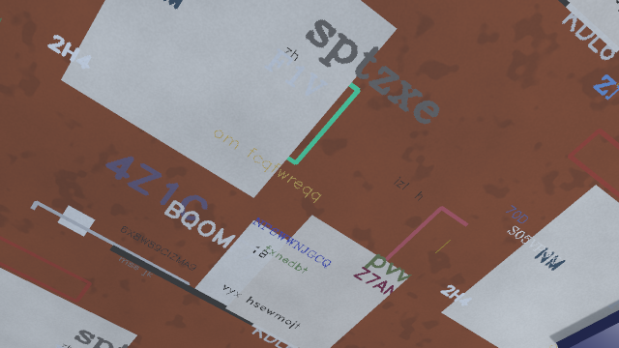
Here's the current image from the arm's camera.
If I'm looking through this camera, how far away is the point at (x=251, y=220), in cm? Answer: 21.7 cm.
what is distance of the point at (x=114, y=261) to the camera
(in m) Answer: 0.229 m.
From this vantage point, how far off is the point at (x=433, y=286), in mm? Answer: 232 mm.
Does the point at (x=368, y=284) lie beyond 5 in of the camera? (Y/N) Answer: Y.
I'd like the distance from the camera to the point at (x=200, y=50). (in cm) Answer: 18.3 cm.
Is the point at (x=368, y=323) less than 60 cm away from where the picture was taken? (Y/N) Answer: Y.
